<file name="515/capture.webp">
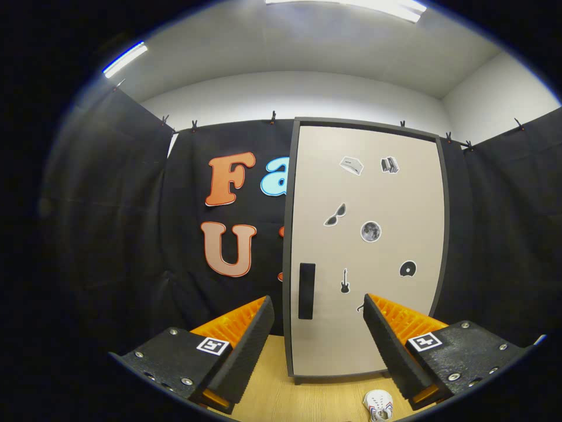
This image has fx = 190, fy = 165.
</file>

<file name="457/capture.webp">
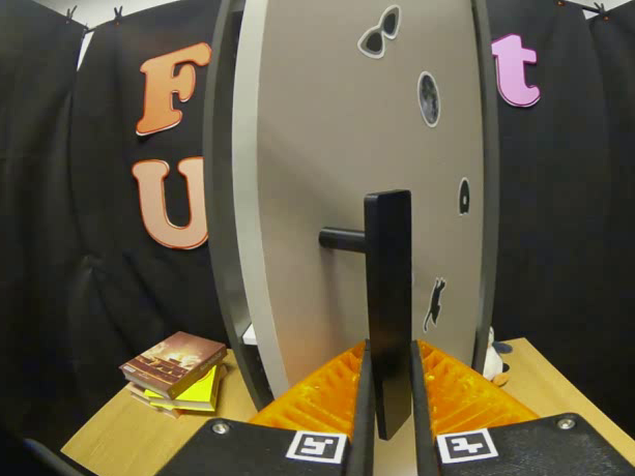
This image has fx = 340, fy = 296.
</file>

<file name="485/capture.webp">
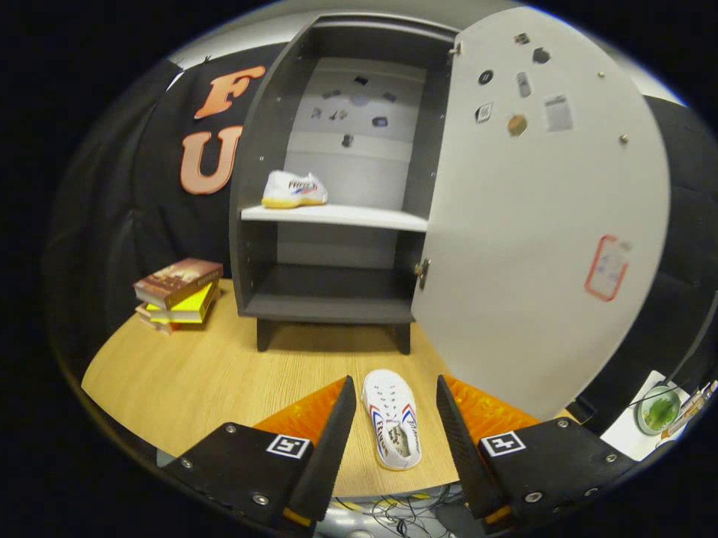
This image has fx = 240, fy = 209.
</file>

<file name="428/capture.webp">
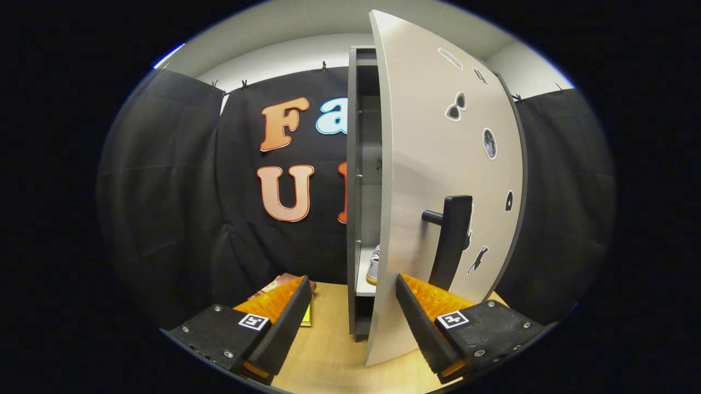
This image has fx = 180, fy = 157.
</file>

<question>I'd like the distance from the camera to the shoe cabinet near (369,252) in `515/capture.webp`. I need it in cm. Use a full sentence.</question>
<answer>Measured from the camera, the shoe cabinet near (369,252) in `515/capture.webp` is 32.2 centimetres away.</answer>
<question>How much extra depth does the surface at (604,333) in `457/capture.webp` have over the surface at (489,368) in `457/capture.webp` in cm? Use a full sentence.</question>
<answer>The surface at (604,333) in `457/capture.webp` is more remote from the camera than the surface at (489,368) in `457/capture.webp` by 22.9 centimetres.</answer>
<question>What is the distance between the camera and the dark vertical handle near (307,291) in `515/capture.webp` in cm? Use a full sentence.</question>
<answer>The range from the camera to the dark vertical handle near (307,291) in `515/capture.webp` is 30.5 centimetres.</answer>
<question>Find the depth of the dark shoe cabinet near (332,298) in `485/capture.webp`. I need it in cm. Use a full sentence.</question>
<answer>The dark shoe cabinet near (332,298) in `485/capture.webp` has a depth from the camera of 50.1 centimetres.</answer>
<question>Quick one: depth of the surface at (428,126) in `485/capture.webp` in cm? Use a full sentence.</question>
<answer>The surface at (428,126) in `485/capture.webp` sits 47.1 centimetres from the camera.</answer>
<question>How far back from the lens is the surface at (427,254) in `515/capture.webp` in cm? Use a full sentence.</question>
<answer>The surface at (427,254) in `515/capture.webp` sits 29.7 centimetres from the camera.</answer>
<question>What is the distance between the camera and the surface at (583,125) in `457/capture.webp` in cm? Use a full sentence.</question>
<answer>From the look of it, the surface at (583,125) in `457/capture.webp` is 74.2 centimetres from the camera.</answer>
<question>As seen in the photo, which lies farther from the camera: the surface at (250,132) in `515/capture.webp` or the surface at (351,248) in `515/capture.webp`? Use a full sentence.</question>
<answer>Ranking the surface at (250,132) in `515/capture.webp` and the surface at (351,248) in `515/capture.webp` by depth, the farther comes out as the surface at (250,132) in `515/capture.webp`.</answer>
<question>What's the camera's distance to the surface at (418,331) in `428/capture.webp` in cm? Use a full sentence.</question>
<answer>The surface at (418,331) in `428/capture.webp` appears at a camera distance of 7.6 centimetres.</answer>
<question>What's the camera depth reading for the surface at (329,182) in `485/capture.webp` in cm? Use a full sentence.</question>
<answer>Looking through the camera, the surface at (329,182) in `485/capture.webp` is about 62.3 centimetres away.</answer>
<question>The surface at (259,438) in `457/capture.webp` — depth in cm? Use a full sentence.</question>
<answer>The z-distance from the camera to the surface at (259,438) in `457/capture.webp` is 7.4 centimetres.</answer>
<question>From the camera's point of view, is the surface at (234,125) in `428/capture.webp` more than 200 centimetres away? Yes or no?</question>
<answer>no</answer>
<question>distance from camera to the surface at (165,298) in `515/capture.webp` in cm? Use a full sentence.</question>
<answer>The distance between the camera and the surface at (165,298) in `515/capture.webp` comes out to 79.0 centimetres.</answer>
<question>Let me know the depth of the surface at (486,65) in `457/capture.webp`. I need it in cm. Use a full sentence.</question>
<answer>The distance from the camera to the surface at (486,65) in `457/capture.webp` is 32.9 centimetres.</answer>
